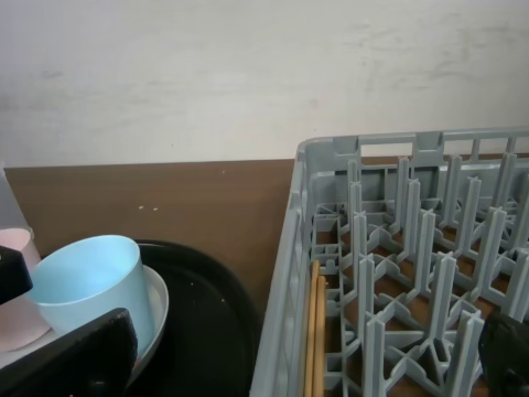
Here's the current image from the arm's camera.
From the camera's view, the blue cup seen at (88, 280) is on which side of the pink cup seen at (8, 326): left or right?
right

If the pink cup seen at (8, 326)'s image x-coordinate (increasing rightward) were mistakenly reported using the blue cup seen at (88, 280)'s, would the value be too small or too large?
too large

